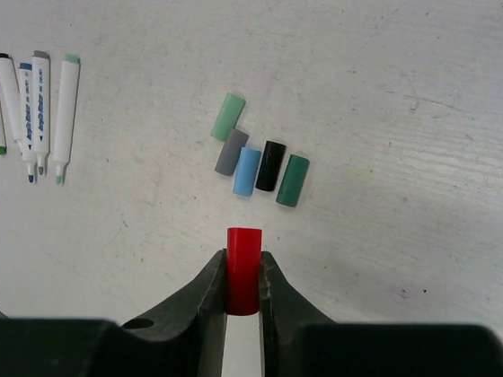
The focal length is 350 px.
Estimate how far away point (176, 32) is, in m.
0.26
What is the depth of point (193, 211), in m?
0.26
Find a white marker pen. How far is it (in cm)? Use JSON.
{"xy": [40, 58], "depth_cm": 31.7}
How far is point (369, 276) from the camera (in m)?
0.20
